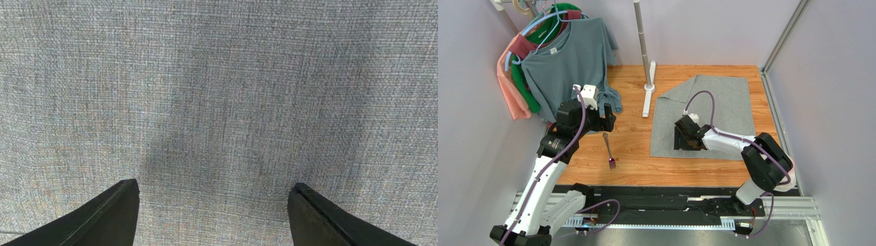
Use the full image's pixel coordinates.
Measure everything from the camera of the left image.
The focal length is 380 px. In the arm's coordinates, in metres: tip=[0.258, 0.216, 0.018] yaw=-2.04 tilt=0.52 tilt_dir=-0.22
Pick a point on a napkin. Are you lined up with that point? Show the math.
Napkin: pixel (216, 59)
Going straight down, the gripper lands at: (217, 182)
Error right in the picture ≈ 0.001 m
Error up in the picture ≈ 0.050 m
Picture right, in the arm's axes = (cos(yaw), sin(yaw)) = (cos(-2.04), sin(-2.04)) = (-0.452, -0.892)
Picture up, in the arm's axes = (-sin(yaw), cos(yaw)) = (0.892, -0.452)
Move = error right × picture right + error up × picture up = 0.001 × (-0.452, -0.892) + 0.050 × (0.892, -0.452) = (0.044, -0.023) m
New position = tip + move = (0.258, 0.216) + (0.044, -0.023) = (0.302, 0.193) m
Length of the move = √(0.044² + (-0.023)²) = 0.050 m
Lined up (within 0.02 m)? 0.050 ≥ 0.02, so no
